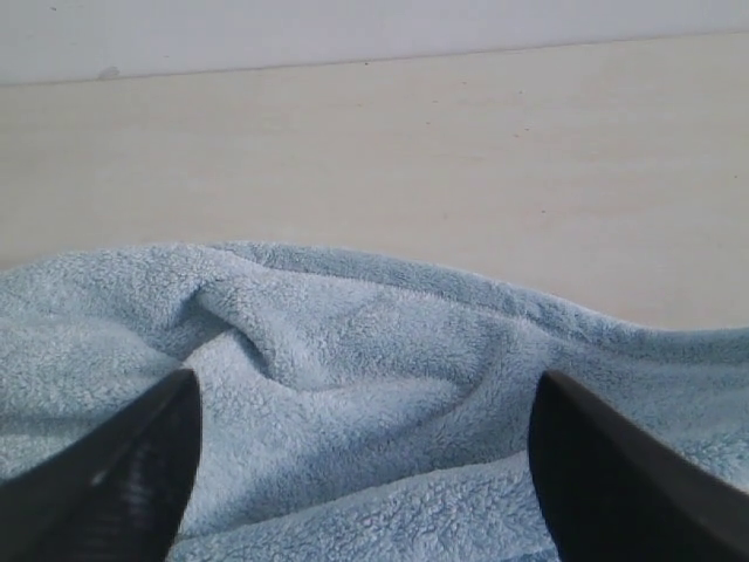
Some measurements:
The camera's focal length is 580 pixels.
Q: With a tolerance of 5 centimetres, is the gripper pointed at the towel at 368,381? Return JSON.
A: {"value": false}
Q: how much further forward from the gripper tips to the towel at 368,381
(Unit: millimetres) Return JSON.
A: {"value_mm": 165}
